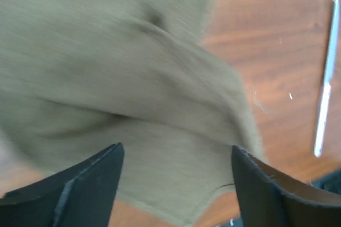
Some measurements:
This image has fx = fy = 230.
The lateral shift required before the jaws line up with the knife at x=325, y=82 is 210 millimeters to the right.
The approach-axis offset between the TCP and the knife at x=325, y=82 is 171 millimeters.
